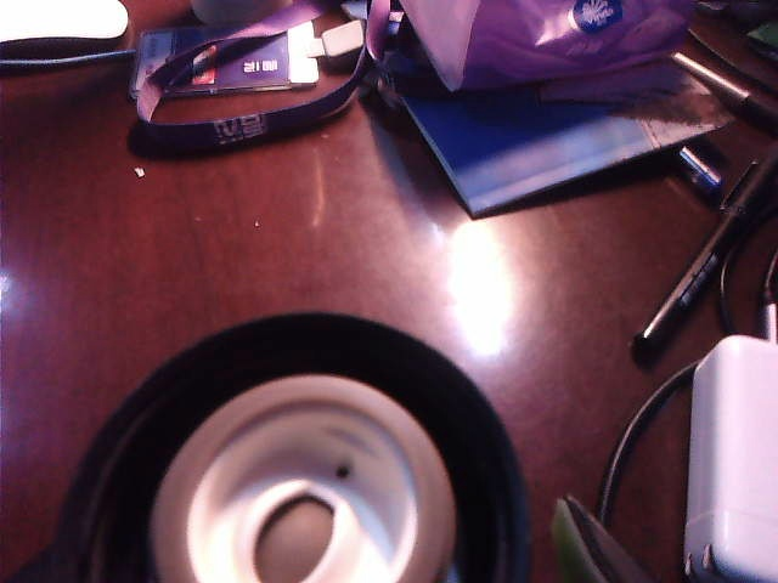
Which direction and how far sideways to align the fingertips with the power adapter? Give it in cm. 9.9 centimeters right
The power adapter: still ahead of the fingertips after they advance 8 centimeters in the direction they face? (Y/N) N
